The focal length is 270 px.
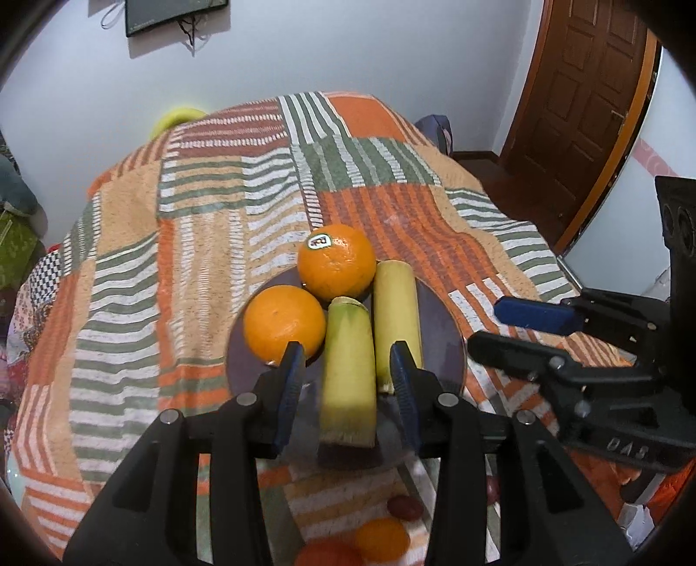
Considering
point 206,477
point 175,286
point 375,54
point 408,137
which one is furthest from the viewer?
point 375,54

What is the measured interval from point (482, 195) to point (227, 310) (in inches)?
17.24

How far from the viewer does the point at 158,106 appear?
2.264 feet

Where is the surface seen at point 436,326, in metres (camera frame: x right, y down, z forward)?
(0.075, 0.039, 0.220)

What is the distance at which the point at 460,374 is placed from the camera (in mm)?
188

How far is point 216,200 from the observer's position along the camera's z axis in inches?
11.88

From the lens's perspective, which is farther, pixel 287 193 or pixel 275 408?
pixel 287 193

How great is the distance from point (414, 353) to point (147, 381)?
0.781 feet

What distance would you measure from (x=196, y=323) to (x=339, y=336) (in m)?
0.132

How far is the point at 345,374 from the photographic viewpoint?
171 millimetres

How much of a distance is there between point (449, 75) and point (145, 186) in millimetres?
1597

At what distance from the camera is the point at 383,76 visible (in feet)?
3.378

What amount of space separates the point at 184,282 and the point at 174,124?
0.981 meters

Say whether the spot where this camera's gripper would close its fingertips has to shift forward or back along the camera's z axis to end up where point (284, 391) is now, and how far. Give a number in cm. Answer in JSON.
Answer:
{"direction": "back", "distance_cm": 4.6}

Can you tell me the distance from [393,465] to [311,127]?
467 mm

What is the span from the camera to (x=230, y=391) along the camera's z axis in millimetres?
175

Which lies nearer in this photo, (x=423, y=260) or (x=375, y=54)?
(x=423, y=260)

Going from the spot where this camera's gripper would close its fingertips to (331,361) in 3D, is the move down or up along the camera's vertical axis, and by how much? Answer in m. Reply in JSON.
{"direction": "down", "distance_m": 0.021}

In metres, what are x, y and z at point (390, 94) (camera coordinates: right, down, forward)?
(0.213, -0.961, 1.125)

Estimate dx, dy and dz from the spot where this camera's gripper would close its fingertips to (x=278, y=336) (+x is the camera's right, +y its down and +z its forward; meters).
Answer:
(-0.049, 0.004, 0.050)

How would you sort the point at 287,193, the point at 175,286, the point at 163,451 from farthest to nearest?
the point at 287,193, the point at 175,286, the point at 163,451

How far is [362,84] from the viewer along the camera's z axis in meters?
1.032

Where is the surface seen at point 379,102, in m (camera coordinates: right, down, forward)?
(0.067, -0.400, 0.501)

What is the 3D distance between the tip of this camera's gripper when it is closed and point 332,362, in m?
0.053

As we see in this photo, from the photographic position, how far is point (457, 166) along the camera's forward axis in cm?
43.2

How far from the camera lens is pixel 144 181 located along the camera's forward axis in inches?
10.74

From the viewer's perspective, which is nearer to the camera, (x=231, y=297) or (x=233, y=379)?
(x=233, y=379)
